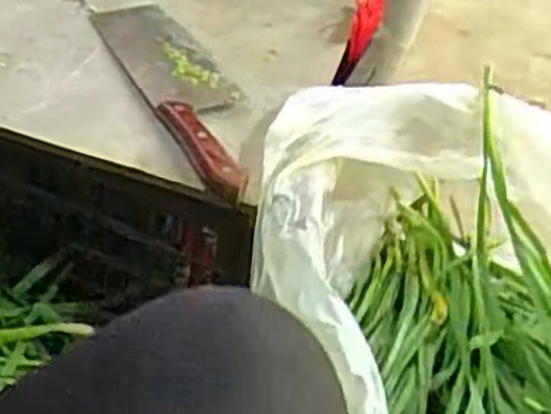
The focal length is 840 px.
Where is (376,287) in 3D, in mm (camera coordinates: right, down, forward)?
(79, 64, 688)

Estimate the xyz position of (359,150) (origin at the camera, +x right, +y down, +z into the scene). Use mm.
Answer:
(61, -42, 637)

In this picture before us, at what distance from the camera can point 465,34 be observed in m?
1.350

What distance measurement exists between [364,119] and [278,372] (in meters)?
0.336

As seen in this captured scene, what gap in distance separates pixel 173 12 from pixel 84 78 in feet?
0.488

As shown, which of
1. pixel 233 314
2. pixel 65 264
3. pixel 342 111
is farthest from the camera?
pixel 65 264

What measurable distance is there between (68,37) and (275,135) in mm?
243

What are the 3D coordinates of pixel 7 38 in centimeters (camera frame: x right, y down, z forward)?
(-23.6, -14.9, 72.4)

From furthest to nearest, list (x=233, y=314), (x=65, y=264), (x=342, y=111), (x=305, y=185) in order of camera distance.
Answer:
(x=65, y=264), (x=342, y=111), (x=305, y=185), (x=233, y=314)

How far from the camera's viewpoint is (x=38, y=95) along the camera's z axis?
0.674m

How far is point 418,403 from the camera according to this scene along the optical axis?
559 mm

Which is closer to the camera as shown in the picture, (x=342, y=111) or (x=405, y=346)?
(x=405, y=346)

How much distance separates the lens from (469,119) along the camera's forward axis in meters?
0.721

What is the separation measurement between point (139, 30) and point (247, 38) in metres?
0.102

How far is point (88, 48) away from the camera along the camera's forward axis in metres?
0.754

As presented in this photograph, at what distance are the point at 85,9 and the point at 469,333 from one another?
0.469 metres

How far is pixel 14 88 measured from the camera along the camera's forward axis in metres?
0.681

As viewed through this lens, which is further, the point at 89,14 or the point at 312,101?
the point at 89,14

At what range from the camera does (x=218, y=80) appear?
2.348 ft

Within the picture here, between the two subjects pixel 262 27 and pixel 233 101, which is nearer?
pixel 233 101

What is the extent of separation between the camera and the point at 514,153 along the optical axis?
746 mm

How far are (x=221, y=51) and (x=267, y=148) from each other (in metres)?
0.163

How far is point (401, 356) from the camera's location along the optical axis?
582mm
